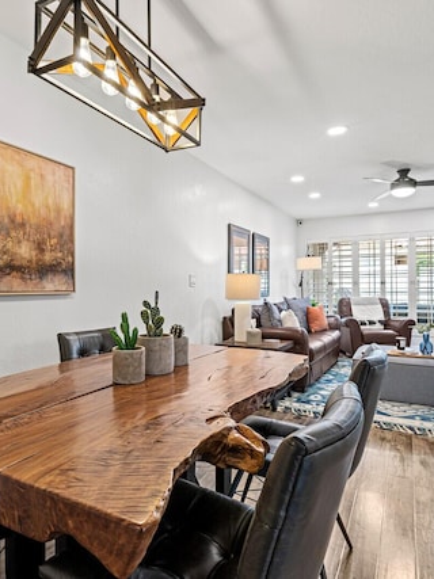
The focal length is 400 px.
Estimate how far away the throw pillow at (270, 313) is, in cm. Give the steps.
Edge pixels: (267, 300), (267, 327)
Real size ≈ 34.2 cm
Apparent size = 327 − 300 = 27 px
Depth = focal length × real size ÷ apparent size = 400 × 34.2 ÷ 27 = 506.7 cm
